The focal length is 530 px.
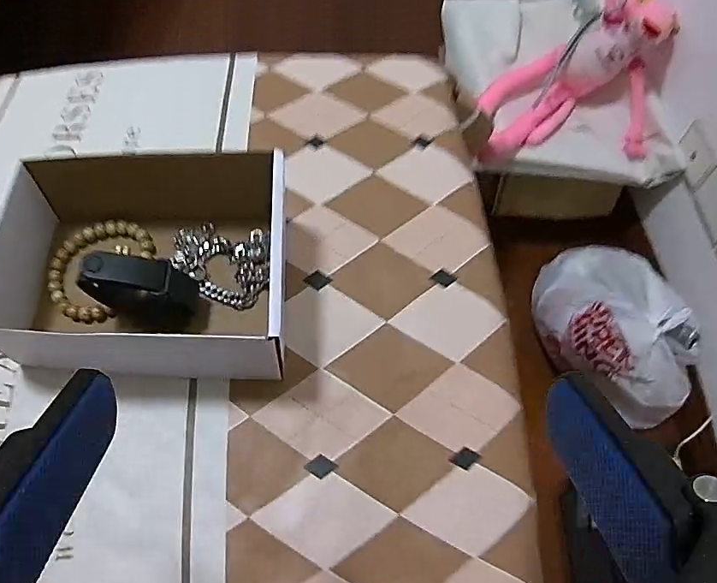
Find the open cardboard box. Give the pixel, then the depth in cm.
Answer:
(128, 353), 26.8 cm

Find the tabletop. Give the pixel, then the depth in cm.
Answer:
(386, 413), 31.0 cm

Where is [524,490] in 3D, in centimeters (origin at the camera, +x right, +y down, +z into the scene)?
(10.1, 12.2, 29.3)

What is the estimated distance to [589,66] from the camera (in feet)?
2.44

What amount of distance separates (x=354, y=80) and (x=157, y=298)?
0.27 m

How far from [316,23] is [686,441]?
1.20 meters

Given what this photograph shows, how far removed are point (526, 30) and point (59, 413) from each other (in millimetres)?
1016

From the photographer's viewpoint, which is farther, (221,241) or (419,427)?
(221,241)

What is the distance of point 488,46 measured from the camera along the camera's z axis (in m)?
0.86

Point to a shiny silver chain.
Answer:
(230, 254)

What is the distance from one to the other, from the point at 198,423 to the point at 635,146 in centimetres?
76.7

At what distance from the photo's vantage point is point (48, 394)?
0.959 ft

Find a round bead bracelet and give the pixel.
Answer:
(68, 267)

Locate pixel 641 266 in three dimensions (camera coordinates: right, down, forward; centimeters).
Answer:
(43.5, -2.7, 72.8)

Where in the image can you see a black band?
(138, 287)

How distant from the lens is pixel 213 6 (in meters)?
1.18

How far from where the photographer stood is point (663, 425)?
0.75 m

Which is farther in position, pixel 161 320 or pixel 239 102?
pixel 239 102

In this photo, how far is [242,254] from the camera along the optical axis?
1.139 feet

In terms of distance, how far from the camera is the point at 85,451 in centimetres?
9.5

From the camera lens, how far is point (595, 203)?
2.717ft

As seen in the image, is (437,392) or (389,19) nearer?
(437,392)
